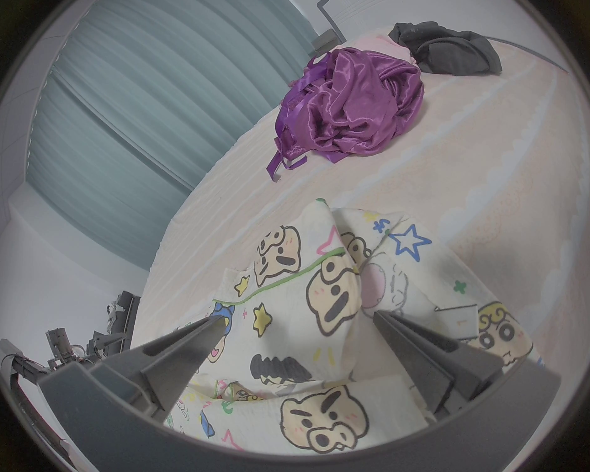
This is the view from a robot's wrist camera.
In camera coordinates, the point at (211, 106) has a depth of 37.8 inches.
Of the point at (325, 360) and the point at (258, 207), nearest the camera position is the point at (325, 360).
Measured from the camera, the closer of the point at (321, 362) and the point at (270, 340) is the point at (321, 362).
